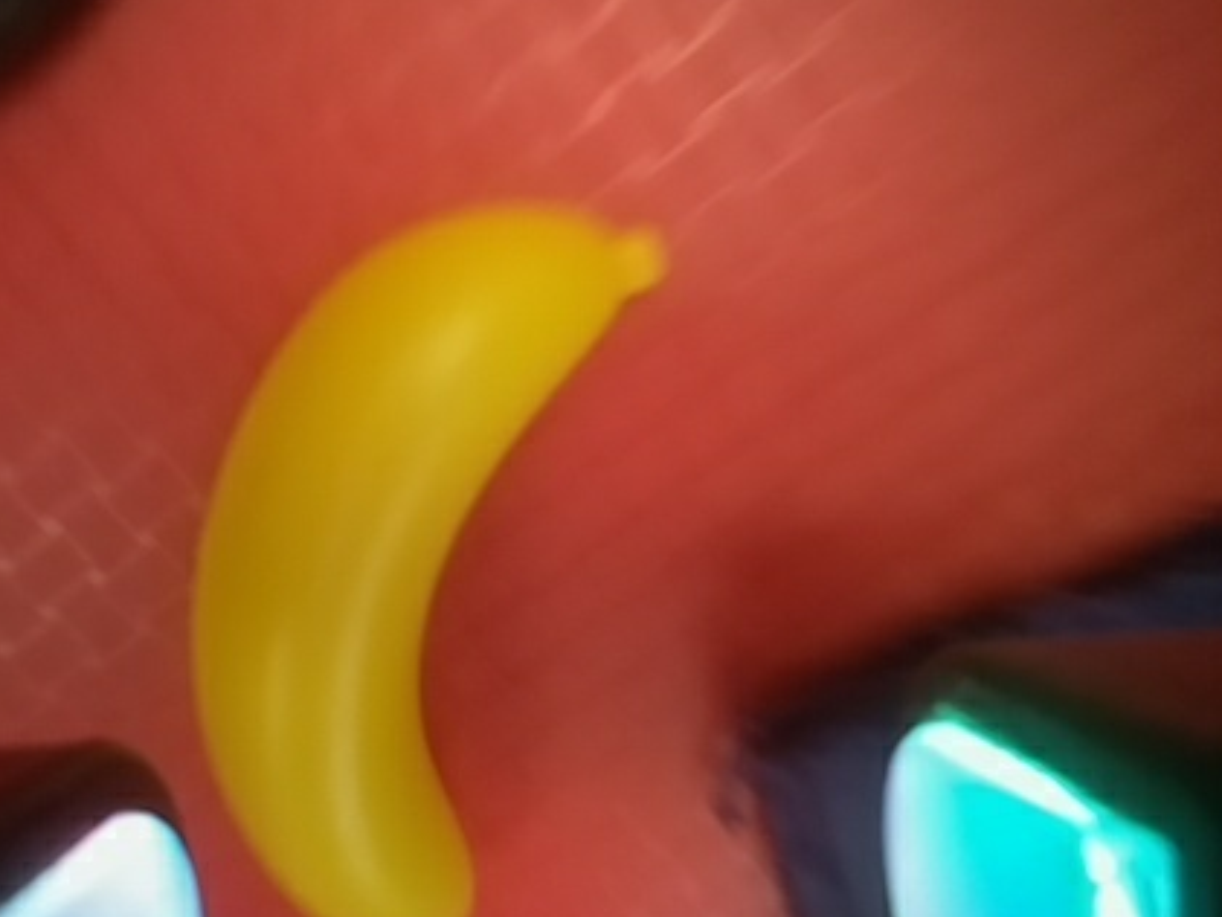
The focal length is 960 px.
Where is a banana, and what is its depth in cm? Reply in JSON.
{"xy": [413, 372], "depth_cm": 9.0}
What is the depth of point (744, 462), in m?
0.110
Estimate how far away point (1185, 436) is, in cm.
11.3
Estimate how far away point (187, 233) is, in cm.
10.0
